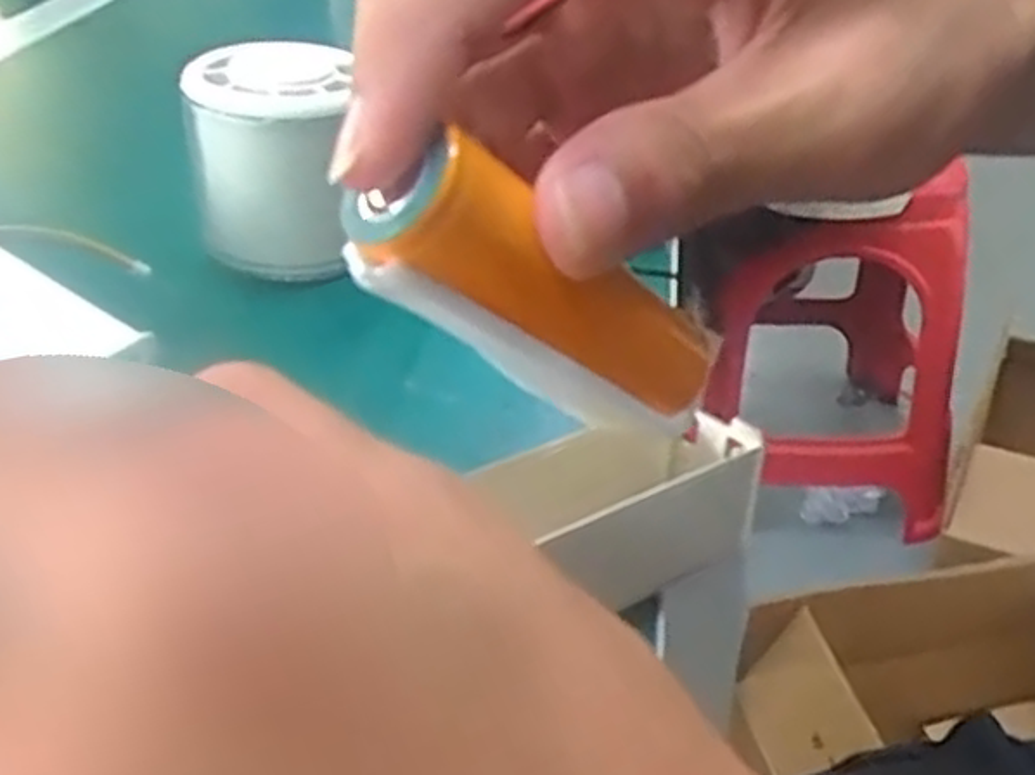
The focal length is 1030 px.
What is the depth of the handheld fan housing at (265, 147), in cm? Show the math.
Endpoints: (268, 41), (268, 280)
Actual span ≈ 7.5 cm
Span in pixels = 280 − 41 = 239 px
Distance = focal length × actual span ÷ span in pixels = 1030 × 7.5 ÷ 239 = 32.3 cm
